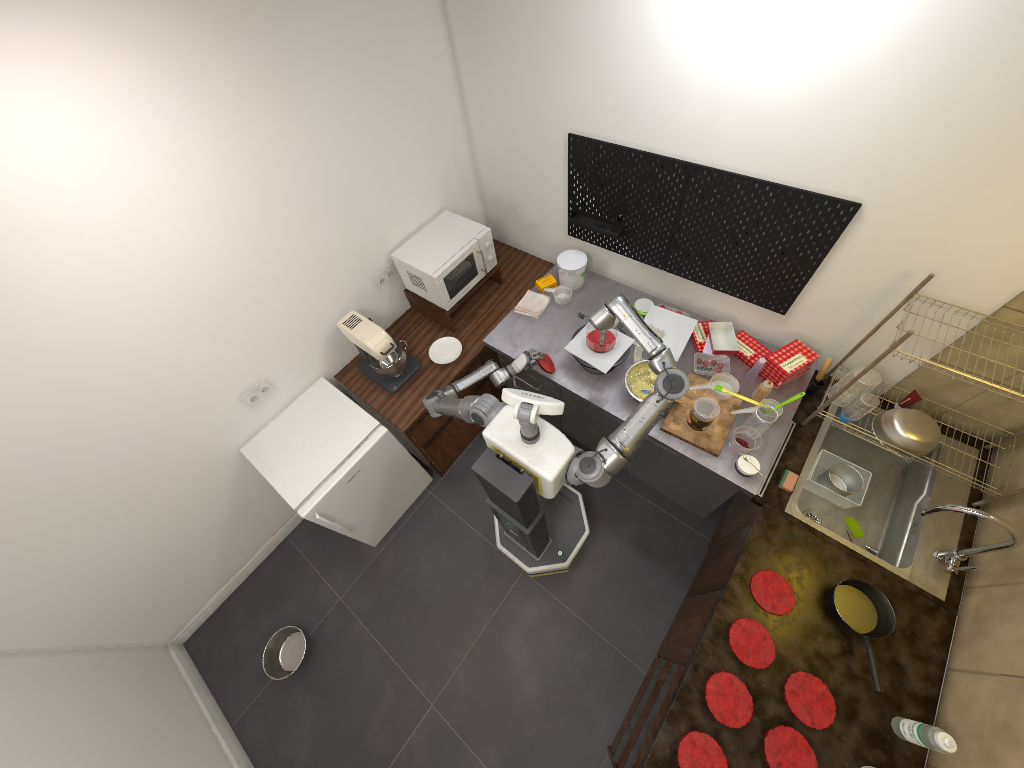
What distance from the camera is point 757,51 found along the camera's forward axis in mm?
1218

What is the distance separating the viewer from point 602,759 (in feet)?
6.025

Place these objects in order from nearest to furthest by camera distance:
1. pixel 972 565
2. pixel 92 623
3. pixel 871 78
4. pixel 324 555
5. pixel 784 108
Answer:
pixel 871 78 < pixel 784 108 < pixel 972 565 < pixel 92 623 < pixel 324 555

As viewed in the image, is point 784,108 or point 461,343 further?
point 461,343

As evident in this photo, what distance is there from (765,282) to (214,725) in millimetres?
3540

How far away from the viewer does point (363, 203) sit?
6.264ft

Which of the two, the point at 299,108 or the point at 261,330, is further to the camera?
the point at 261,330

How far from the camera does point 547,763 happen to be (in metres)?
1.852

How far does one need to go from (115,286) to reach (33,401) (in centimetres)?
47.2

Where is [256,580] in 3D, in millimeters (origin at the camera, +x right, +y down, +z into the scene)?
(-1641, 1262, 2467)

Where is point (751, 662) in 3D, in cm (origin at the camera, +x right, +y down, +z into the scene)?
(83.0, 96.5, 133.1)

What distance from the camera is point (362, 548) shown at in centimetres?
249.4

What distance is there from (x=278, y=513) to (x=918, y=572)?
10.401 ft

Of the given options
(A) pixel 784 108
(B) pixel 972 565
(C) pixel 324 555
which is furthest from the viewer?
(C) pixel 324 555

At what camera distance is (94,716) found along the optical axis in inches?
64.85

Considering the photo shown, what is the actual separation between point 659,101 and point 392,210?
1350 mm

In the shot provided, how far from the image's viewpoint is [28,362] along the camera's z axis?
1253mm

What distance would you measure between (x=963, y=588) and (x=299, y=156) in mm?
3031

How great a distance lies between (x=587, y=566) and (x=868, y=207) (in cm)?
209.5

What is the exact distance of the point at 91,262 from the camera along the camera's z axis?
1.258m

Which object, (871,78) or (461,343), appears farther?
(461,343)

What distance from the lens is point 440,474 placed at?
264.2 centimetres

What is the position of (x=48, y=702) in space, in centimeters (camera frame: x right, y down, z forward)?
(-189.1, 129.9, 156.7)
